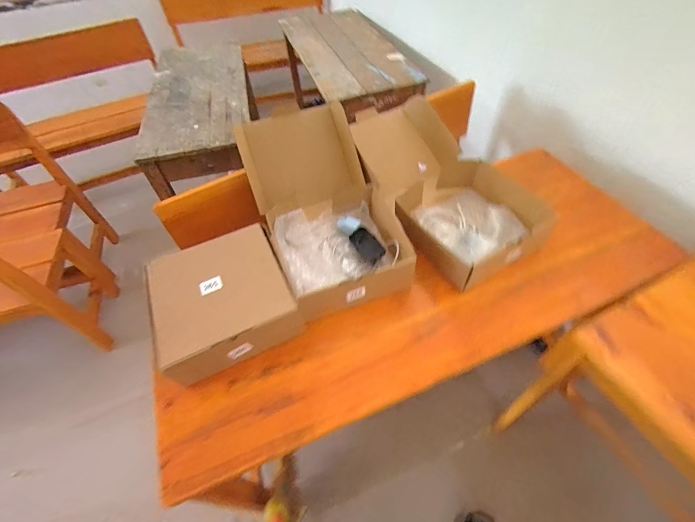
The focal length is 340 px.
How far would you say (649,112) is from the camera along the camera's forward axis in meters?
1.084

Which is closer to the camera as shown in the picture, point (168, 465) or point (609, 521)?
point (168, 465)

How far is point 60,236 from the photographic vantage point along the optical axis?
1356 millimetres

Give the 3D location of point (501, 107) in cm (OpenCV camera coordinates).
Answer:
(61.6, -61.6, 134.7)

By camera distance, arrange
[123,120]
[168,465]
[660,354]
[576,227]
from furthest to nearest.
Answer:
[123,120]
[576,227]
[660,354]
[168,465]

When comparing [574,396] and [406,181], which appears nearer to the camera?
[406,181]

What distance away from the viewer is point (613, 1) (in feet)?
3.484

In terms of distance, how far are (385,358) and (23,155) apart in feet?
6.124

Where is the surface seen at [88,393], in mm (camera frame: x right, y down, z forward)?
(-1219, 624, 1584)

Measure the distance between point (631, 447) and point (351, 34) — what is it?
2.227 metres

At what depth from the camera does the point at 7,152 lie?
143.8cm

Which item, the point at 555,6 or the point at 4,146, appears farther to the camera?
the point at 4,146

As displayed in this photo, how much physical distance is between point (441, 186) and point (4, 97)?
2.255 metres

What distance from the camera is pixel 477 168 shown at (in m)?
0.894

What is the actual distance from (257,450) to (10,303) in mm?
1484

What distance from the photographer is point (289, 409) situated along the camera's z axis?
614mm

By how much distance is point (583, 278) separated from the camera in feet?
2.439

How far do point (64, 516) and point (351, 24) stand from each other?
2.590m

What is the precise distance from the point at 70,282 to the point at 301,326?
4.484ft

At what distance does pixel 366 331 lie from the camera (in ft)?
2.313

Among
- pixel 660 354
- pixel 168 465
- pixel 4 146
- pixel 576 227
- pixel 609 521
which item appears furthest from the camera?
pixel 4 146

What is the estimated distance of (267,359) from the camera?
2.217ft

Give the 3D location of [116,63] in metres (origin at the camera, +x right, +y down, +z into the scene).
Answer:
(-1.406, -1.200, 2.047)
